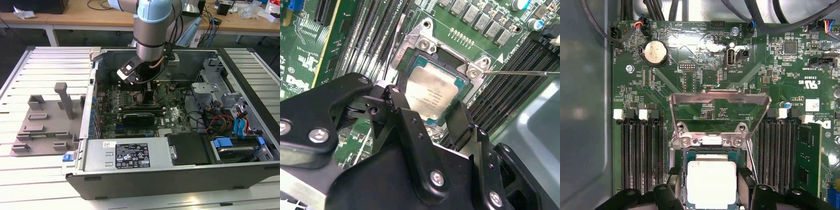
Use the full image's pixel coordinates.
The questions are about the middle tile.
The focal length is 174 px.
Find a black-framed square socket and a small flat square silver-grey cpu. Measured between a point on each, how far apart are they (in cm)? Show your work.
Black-framed square socket: pixel (448, 52), depth ≈ 13.8 cm
Small flat square silver-grey cpu: pixel (430, 89), depth ≈ 14.9 cm
Gap in the image plane ≈ 3.2 cm
Depth gap = 14.9 − 13.8 = 1.1 cm
Total distance = √(gap in the image plane² + depth gap²) = √(3.2² + 1.1²) = 3.4 cm
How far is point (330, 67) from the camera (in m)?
0.13
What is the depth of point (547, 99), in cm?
15.6
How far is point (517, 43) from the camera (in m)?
0.14
